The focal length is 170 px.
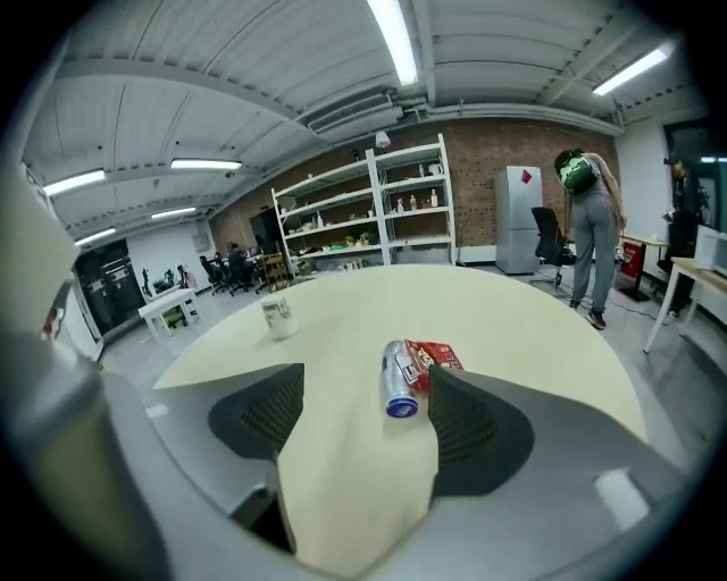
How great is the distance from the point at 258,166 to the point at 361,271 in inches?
167.67

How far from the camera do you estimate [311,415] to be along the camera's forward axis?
0.610 feet

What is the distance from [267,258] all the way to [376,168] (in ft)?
7.43

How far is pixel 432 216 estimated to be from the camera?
2.65m

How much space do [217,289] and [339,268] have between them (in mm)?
4040

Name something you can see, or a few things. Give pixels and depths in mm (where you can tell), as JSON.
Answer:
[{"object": "standing person", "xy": [591, 227]}, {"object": "packet", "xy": [435, 356], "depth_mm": 203}, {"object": "can", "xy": [398, 380], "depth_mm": 182}]

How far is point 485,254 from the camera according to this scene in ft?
8.33

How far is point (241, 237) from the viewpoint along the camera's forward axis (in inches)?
177.61

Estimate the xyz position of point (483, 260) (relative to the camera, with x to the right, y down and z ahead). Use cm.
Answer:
(202.4, -38.7, 258.3)

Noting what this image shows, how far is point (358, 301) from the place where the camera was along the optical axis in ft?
1.60

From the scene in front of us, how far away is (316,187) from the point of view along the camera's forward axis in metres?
2.97

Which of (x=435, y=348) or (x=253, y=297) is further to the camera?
(x=253, y=297)

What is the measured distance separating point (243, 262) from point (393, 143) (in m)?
4.09

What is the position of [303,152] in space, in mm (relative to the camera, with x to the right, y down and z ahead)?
(-1198, -2601, 2848)

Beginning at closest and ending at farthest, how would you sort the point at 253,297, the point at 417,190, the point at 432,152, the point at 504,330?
the point at 504,330 < the point at 432,152 < the point at 417,190 < the point at 253,297

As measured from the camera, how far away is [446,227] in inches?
102.91

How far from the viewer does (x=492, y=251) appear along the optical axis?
97.50 inches

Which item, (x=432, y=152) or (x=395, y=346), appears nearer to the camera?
(x=395, y=346)
